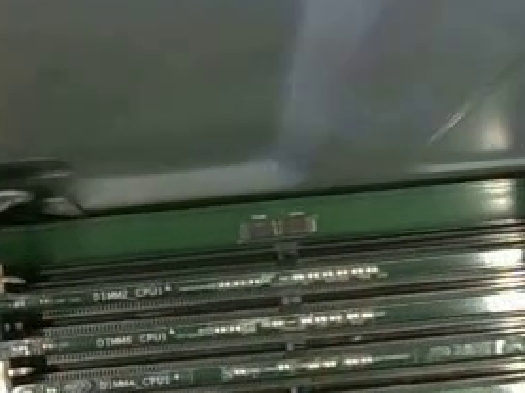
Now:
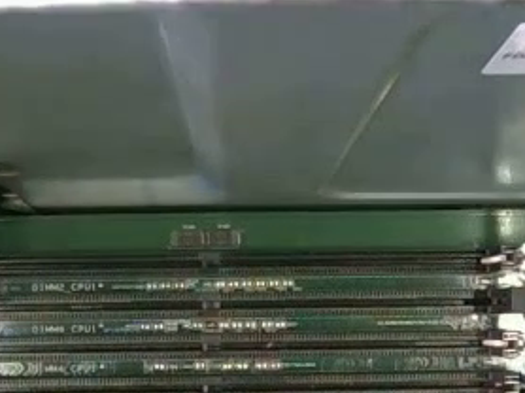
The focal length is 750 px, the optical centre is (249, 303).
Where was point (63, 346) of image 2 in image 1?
[132, 358]
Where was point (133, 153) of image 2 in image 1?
[215, 135]
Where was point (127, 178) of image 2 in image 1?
[197, 167]
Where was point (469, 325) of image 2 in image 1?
out of view
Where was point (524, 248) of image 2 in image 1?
out of view
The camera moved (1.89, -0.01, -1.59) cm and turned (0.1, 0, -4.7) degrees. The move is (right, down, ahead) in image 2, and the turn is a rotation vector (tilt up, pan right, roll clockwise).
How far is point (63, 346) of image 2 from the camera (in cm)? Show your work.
Match in image 1: (132, 358)
Lens distortion: small
Corrected for the turn = (132, 358) rotated by (-0.1, 0, 4.7) degrees = (128, 350)
Shift in x = 128 − 63 = 65 px
Pixels from centre = 128 − 249 = -121 px
Depth = (focal length × move right − pixels from centre × move ahead) ÷ shift = (750 × 1.89 − (-121) × (-1.59)) ÷ 65 = (1417.5 − 192.39) ÷ 65 = 1225.11 ÷ 65 = 18.8 cm
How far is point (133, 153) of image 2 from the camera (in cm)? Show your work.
Match in image 1: (215, 135)
Lens distortion: small
Corrected for the turn = (215, 135) rotated by (-0.1, 0, 4.7) degrees = (229, 134)
Shift in x = 229 − 133 = 96 px
Pixels from centre = 229 − 249 = -20 px
Depth = (focal length × move right − pixels from centre × move ahead) ÷ shift = (750 × 1.89 − (-20) × (-1.59)) ÷ 96 = (1417.5 − 31.8) ÷ 96 = 1385.7 ÷ 96 = 14.4 cm
